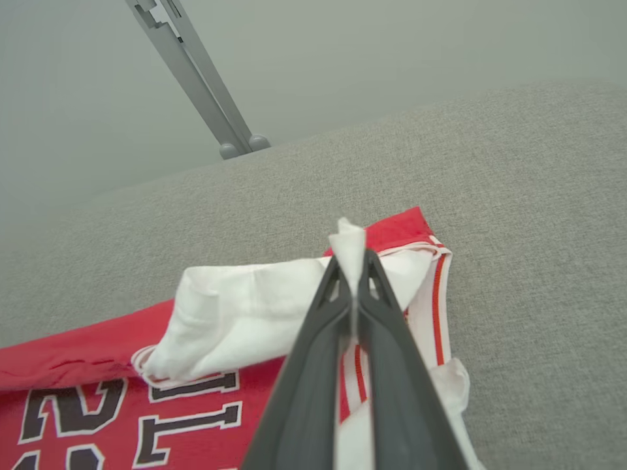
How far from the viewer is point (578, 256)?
17.6cm

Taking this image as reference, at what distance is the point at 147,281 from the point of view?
269 mm

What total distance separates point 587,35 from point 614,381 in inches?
24.66

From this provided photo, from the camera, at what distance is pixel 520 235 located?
0.195 meters

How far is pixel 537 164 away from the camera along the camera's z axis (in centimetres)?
23.0

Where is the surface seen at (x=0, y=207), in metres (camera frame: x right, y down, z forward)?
(-0.818, -0.073, 0.877)

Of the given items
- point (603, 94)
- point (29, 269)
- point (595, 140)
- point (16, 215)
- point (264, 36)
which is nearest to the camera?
point (595, 140)

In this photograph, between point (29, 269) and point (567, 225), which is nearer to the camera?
point (567, 225)

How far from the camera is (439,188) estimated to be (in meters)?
0.240

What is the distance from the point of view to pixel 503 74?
547mm

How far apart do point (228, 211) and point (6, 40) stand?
0.600m

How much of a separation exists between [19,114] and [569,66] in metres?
1.055

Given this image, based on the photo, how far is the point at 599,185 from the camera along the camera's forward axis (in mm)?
203

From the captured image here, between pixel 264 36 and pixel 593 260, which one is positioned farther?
pixel 264 36

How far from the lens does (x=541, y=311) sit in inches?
6.43

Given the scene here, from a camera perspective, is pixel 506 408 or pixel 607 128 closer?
pixel 506 408

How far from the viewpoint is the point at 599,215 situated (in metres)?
0.189

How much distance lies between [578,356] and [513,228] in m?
0.085

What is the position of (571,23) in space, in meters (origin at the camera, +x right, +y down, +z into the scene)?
(0.421, -0.348, 0.477)

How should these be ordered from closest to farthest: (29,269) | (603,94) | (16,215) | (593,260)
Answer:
1. (593,260)
2. (603,94)
3. (29,269)
4. (16,215)

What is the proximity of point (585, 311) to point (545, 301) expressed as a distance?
0.76 inches

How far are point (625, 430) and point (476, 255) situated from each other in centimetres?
10.7

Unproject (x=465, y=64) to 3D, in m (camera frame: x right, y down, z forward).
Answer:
(0.266, -0.301, 0.540)
